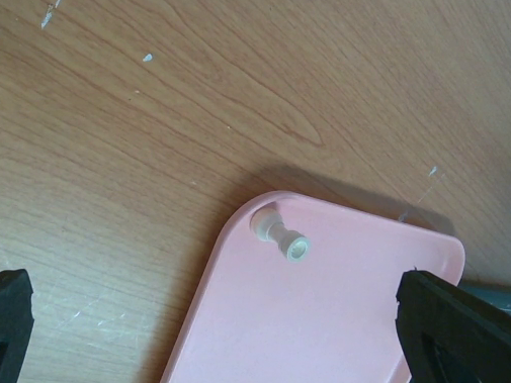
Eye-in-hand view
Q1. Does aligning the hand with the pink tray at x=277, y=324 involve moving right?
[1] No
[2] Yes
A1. [2]

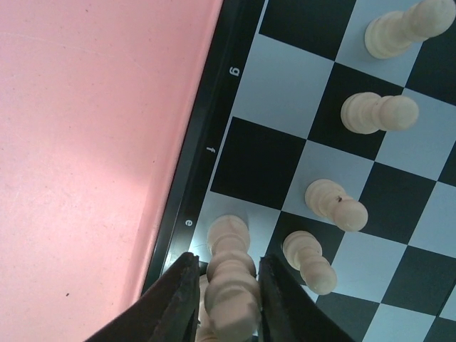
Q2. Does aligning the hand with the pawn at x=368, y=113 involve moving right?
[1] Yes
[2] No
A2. [1]

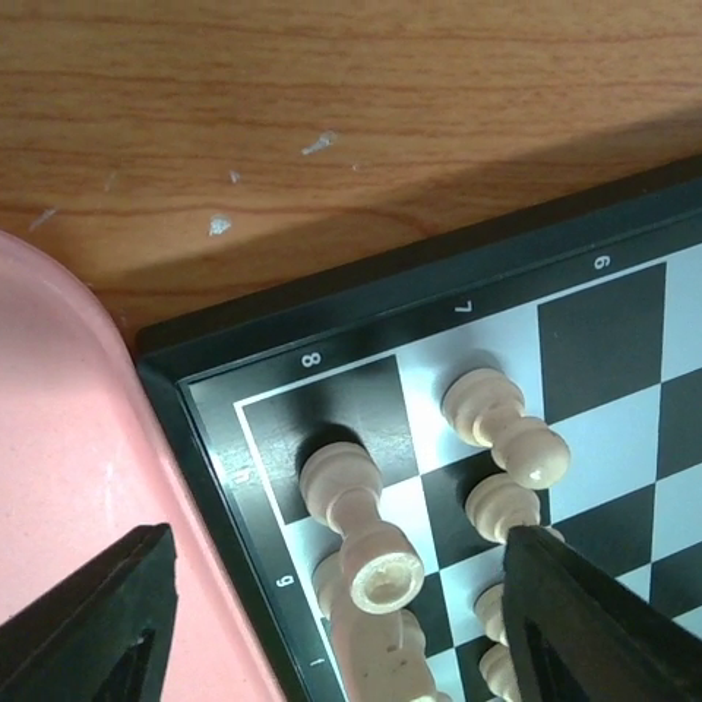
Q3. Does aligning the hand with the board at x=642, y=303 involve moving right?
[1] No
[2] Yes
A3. [2]

